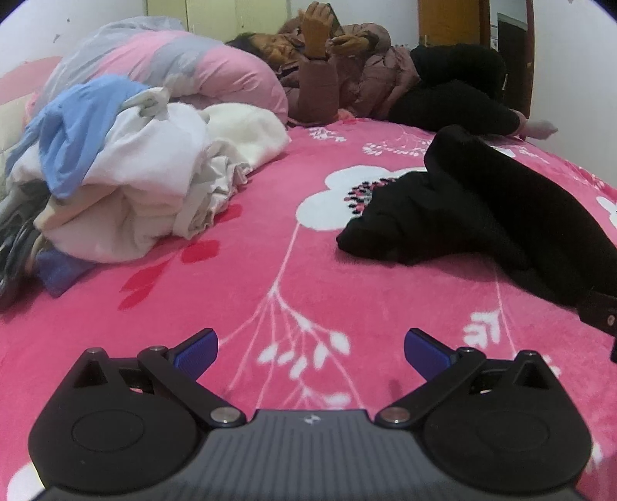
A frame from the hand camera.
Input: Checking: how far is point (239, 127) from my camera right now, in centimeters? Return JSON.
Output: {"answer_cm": 43.2}
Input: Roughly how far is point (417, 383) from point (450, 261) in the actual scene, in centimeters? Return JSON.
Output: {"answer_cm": 14.0}
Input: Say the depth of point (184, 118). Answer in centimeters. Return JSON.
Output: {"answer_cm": 28.8}
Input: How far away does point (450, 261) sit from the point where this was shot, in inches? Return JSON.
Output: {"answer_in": 10.2}
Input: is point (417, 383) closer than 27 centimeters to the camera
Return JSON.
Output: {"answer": true}
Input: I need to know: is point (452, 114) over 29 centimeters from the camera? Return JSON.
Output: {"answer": true}
